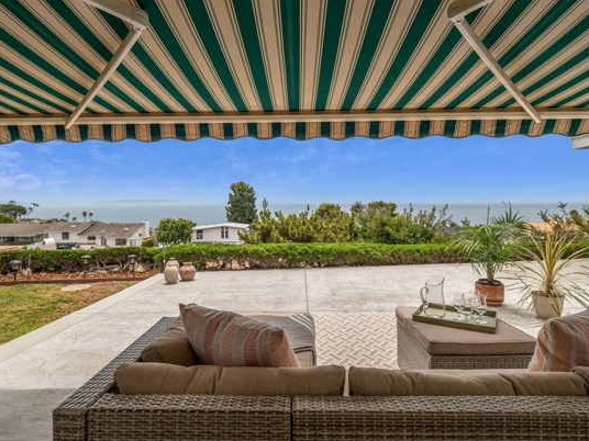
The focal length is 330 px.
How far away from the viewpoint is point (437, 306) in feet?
9.92

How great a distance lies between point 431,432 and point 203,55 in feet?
7.86

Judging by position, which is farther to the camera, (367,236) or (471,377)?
(367,236)

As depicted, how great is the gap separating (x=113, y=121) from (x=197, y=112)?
2.61ft

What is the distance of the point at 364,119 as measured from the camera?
3229 mm

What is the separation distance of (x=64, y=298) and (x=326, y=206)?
738 cm

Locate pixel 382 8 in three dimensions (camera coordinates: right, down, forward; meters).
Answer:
(0.48, -1.15, 1.75)

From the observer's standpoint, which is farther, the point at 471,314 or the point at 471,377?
the point at 471,314

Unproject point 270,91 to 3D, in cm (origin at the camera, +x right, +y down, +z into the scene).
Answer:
(-20, -110, 277)

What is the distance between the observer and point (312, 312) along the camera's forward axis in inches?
191

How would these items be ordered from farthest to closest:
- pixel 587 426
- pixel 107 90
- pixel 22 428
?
pixel 107 90 → pixel 22 428 → pixel 587 426

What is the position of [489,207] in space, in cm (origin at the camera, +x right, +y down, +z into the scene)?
(297, -20, 507)

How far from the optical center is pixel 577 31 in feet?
6.45

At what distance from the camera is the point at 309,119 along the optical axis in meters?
3.23

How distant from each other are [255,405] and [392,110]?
2.85 meters

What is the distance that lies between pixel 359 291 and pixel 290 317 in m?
3.47

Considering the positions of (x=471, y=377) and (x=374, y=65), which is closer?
(x=471, y=377)

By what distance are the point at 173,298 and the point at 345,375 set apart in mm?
4783

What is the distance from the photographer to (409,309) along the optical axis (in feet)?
10.1

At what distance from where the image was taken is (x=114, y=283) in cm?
784

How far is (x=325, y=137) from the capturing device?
3.43 meters

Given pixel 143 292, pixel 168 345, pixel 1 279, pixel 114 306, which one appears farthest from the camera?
pixel 1 279

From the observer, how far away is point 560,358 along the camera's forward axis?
4.94ft
